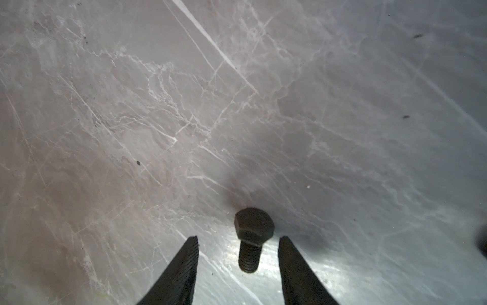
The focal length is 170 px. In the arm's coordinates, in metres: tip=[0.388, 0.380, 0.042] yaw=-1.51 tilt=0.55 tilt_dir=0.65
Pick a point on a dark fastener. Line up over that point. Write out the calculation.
Dark fastener: at (254, 224)
Spot straight below the gripper: (237, 243)
Error right in the image ≈ 0.009 m
Error up in the image ≈ 0.009 m
Image right, in the arm's axes = (cos(yaw), sin(yaw)) = (cos(-1.51), sin(-1.51)) = (0.061, -0.998)
Image up, in the arm's axes = (-sin(yaw), cos(yaw)) = (0.998, 0.061)
Move = error right × image right + error up × image up = 0.009 × (0.061, -0.998) + 0.009 × (0.998, 0.061) = (0.010, -0.008) m
New position = tip + move = (0.388, 0.380) + (0.010, -0.008) = (0.398, 0.372) m
Length of the move = √(0.010² + (-0.008)²) = 0.013 m
Lined up already (within 0.02 m)? 0.013 < 0.02, so yes
